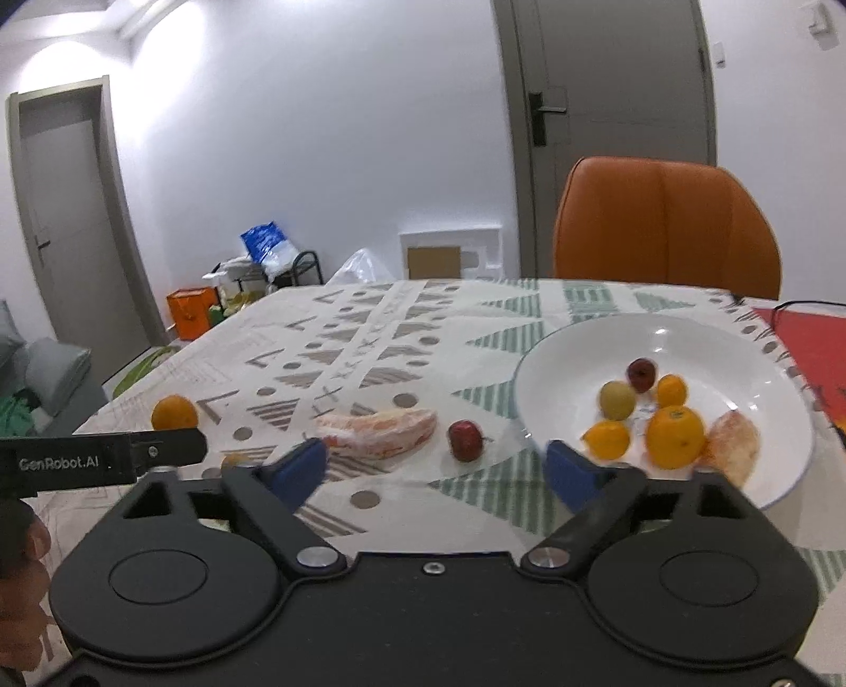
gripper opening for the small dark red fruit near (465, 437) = 2 centimetres
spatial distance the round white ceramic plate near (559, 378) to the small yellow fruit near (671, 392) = 8 centimetres
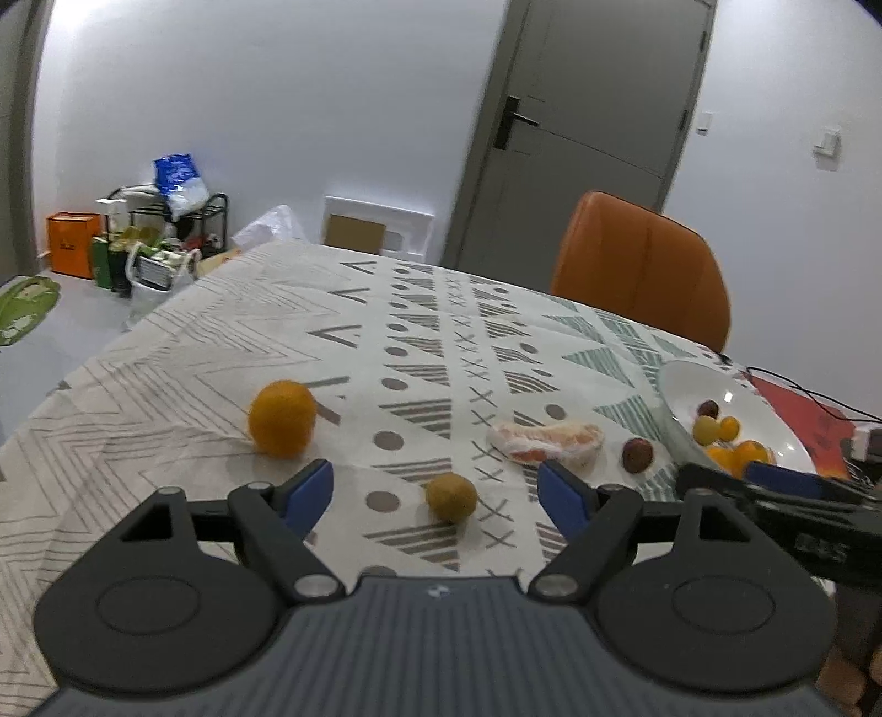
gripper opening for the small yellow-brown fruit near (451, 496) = 3 centimetres
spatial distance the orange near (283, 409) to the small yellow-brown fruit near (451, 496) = 10 centimetres
